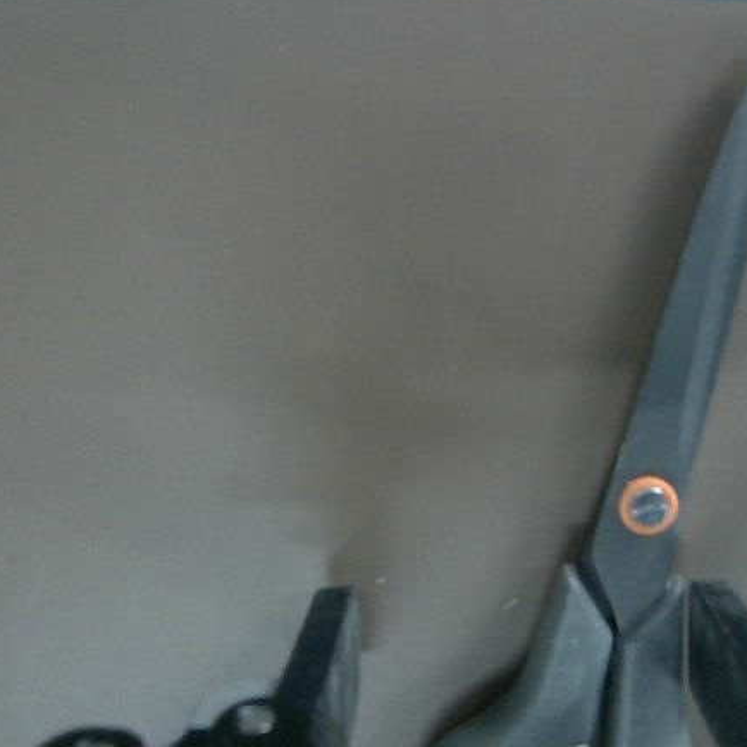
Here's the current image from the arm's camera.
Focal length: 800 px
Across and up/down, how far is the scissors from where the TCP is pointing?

right 25 millimeters, up 31 millimeters

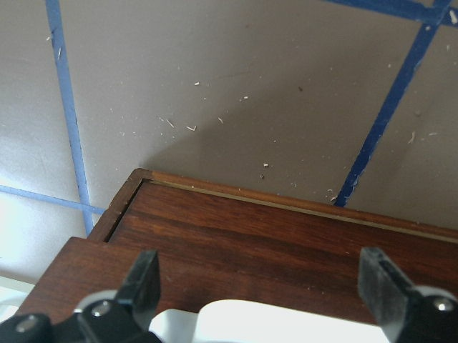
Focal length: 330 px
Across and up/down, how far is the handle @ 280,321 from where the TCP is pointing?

right 12 millimeters, down 44 millimeters

